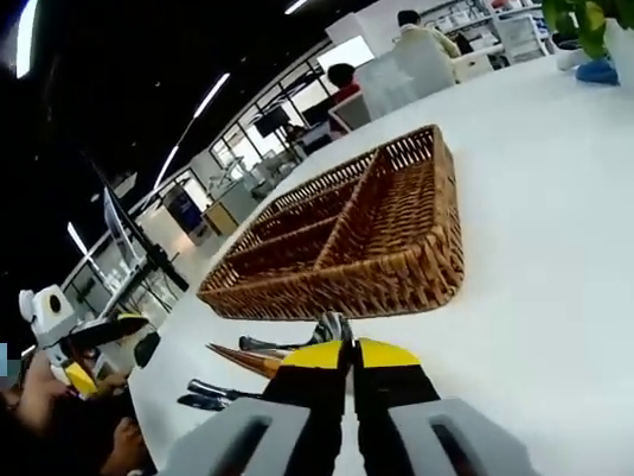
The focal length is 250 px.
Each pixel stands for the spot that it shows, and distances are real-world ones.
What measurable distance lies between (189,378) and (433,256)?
0.33 metres

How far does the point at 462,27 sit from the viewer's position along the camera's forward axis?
2.59m

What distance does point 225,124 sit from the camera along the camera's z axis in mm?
5264

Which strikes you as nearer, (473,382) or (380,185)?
(473,382)

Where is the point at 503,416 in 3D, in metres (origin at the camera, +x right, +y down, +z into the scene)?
(0.082, 0.086, 0.070)

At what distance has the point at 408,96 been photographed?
92.5 centimetres

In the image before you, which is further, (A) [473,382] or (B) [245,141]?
(B) [245,141]

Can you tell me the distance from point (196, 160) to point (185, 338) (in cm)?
616.9

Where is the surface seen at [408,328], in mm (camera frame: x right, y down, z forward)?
(61, 62, 156)

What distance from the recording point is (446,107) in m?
0.53

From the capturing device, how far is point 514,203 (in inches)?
6.82

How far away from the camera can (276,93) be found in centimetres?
491.1

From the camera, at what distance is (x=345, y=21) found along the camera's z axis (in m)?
3.44

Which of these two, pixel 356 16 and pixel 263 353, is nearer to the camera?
pixel 263 353

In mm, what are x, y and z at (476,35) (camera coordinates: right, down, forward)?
(2552, -3427, 2495)

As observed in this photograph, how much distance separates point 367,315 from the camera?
0.18 m

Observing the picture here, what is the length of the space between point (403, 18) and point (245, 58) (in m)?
3.12

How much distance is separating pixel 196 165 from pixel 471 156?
6356mm

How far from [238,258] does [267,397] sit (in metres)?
0.33

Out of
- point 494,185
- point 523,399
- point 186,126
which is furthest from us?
point 186,126

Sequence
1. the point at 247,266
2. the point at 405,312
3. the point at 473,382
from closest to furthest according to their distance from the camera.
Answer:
the point at 473,382
the point at 405,312
the point at 247,266

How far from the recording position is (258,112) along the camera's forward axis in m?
5.12

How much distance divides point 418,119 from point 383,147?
1.155ft
